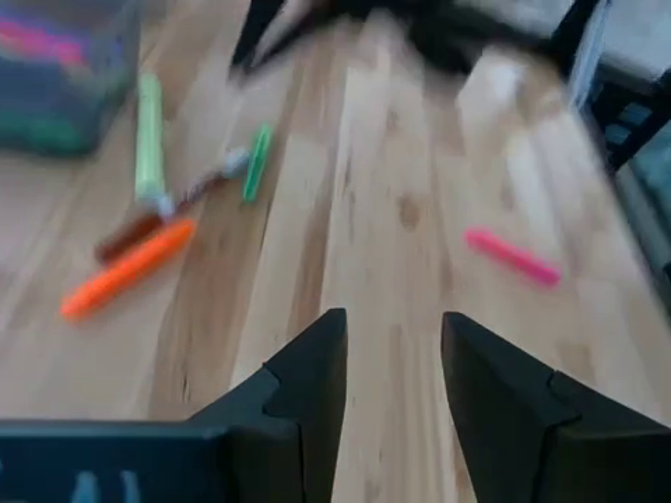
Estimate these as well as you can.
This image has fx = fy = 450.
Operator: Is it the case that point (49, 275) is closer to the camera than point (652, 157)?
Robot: Yes.
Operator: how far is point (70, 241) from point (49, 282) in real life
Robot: ~3.0 centimeters.
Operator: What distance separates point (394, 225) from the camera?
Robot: ~35.8 centimeters.
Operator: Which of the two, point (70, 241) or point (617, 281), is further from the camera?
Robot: Point (617, 281).
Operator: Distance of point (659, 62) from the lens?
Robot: ~72.8 centimeters.
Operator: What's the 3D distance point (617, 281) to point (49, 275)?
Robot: ~43.7 centimeters.
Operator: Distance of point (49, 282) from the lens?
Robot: ~25.4 centimeters.
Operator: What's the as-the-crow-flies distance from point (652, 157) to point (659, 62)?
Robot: ~211.1 centimeters.
